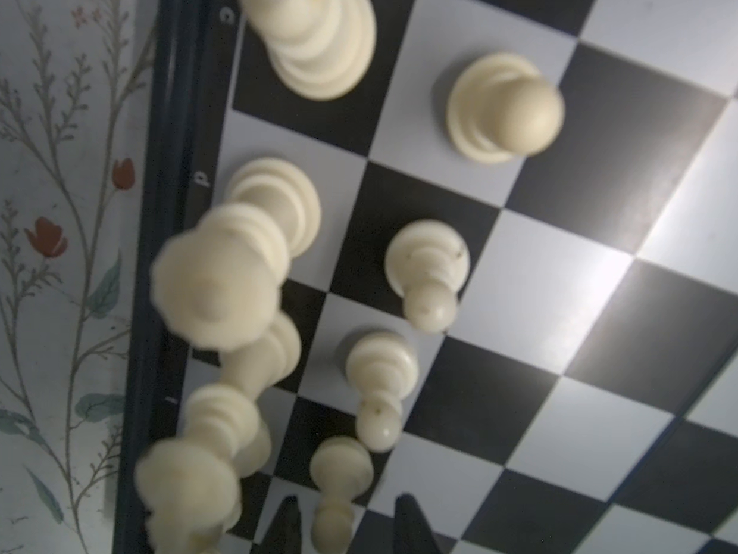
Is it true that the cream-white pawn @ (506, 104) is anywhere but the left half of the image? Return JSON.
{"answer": "yes"}

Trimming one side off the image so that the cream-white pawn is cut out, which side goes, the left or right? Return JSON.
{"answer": "right"}

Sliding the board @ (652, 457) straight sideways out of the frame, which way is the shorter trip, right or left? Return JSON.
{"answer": "right"}

